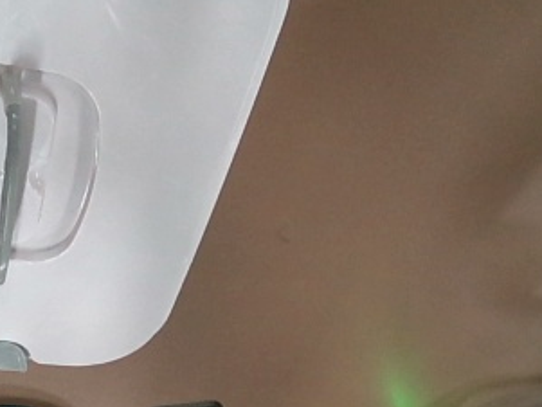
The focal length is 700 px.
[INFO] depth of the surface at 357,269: 27.2 inches
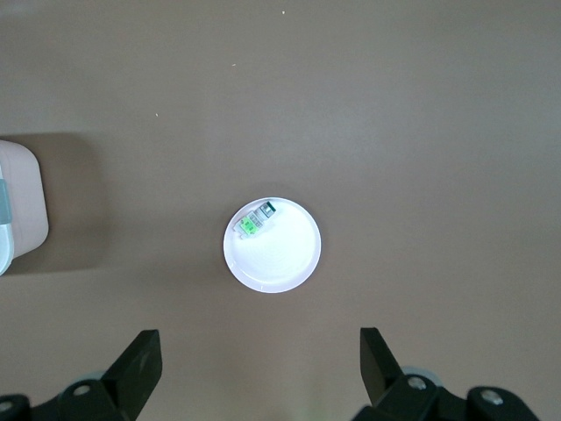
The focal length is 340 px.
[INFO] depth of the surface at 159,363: 6.0 inches
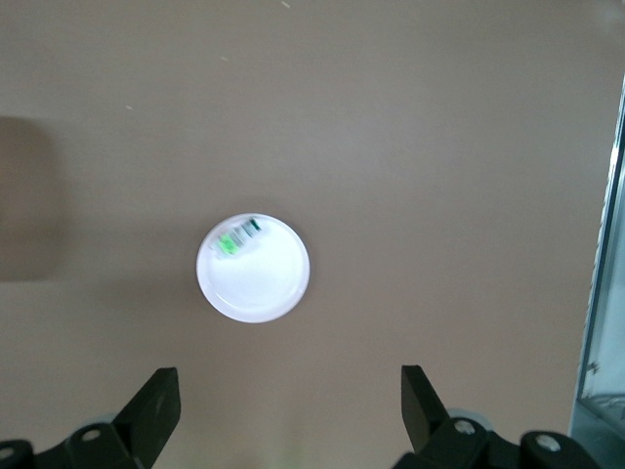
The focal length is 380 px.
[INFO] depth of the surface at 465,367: 28.3 inches
